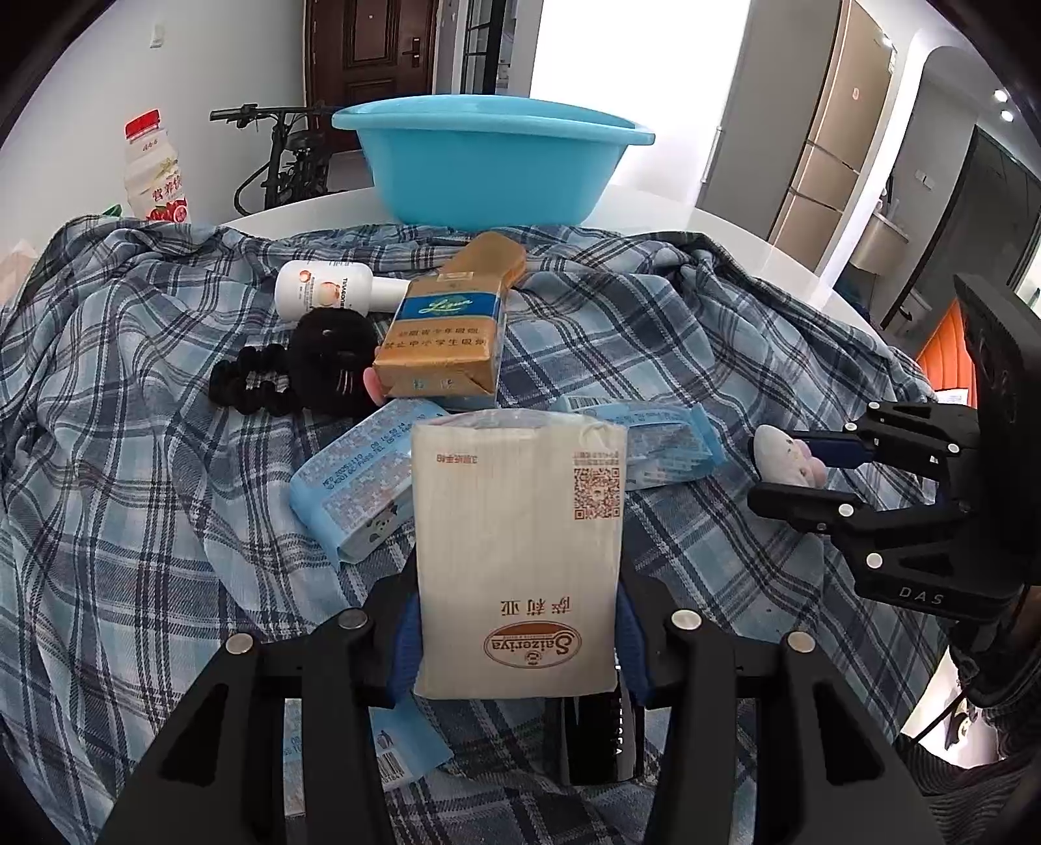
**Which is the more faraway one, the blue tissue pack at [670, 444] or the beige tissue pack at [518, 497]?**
The blue tissue pack

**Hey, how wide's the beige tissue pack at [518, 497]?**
Approximately 4.8 cm

